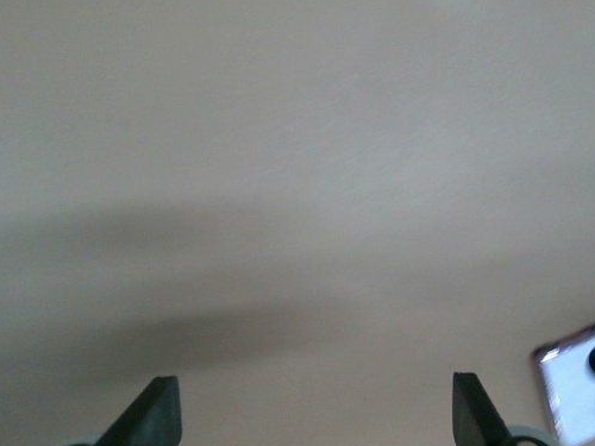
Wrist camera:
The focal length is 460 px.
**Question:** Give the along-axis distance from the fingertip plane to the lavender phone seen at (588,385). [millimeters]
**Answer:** ~219 millimeters

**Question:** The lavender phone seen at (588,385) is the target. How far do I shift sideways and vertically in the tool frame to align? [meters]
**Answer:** 0.216 meters right / 0.109 meters down

